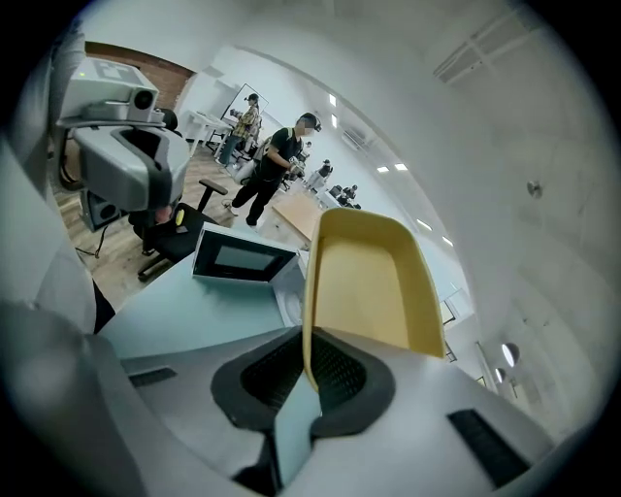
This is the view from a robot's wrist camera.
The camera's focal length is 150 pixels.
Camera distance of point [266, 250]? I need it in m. About 0.527 m.
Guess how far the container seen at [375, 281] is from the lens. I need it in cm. Somewhere near 14.9 cm.
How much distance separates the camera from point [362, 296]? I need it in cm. Its depth is about 14.2 cm.
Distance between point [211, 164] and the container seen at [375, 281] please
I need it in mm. It's about 3566 mm.
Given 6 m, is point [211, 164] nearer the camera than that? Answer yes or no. yes
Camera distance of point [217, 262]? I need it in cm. It's about 48.6 cm away.
